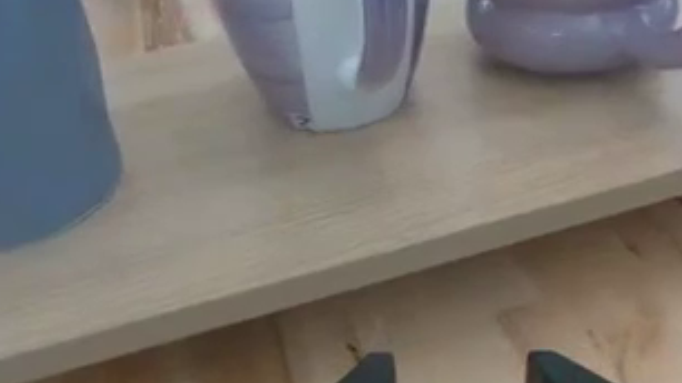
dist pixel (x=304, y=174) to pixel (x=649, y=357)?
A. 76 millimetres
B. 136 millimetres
B
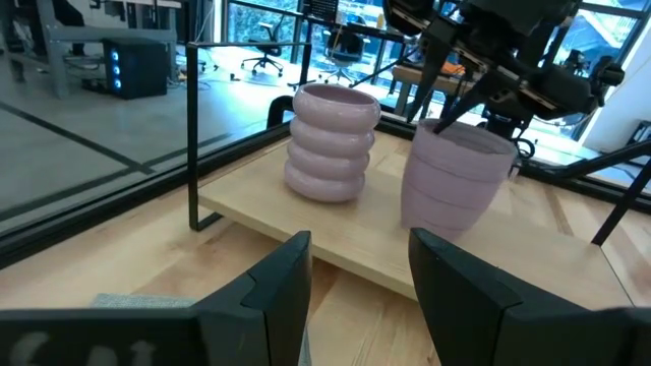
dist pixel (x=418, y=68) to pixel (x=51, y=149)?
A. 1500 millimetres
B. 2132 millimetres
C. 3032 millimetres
B
